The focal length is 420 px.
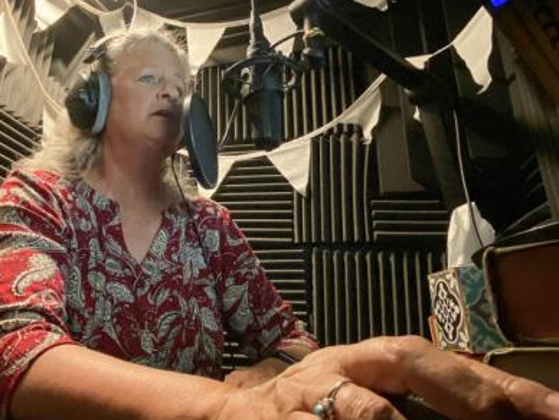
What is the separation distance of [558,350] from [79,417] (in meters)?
0.68

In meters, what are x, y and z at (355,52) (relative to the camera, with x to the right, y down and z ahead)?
(0.24, -0.52, 1.44)

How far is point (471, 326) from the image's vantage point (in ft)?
4.10

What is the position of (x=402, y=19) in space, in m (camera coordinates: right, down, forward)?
(0.72, -1.13, 2.62)

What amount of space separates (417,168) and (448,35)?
654 mm

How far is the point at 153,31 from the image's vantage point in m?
1.51

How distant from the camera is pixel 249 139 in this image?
296 centimetres

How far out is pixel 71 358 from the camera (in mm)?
570

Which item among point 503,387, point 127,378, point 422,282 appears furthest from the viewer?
point 422,282

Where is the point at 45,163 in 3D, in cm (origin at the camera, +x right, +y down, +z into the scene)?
(-67, -13, 114)

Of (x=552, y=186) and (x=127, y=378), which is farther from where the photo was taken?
(x=552, y=186)

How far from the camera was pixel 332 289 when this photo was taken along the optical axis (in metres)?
2.58

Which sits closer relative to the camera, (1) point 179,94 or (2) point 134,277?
(2) point 134,277

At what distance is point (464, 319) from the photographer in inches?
50.0

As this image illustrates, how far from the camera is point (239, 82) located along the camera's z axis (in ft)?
5.31

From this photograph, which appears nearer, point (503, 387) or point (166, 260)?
point (503, 387)

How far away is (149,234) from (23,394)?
1.98ft

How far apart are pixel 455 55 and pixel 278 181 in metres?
1.26

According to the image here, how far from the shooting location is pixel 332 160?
108 inches

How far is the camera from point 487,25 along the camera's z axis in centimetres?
169

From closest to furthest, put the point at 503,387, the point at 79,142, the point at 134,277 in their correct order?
the point at 503,387 < the point at 134,277 < the point at 79,142

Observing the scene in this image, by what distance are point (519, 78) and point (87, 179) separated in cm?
129

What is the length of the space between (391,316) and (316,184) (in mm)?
900
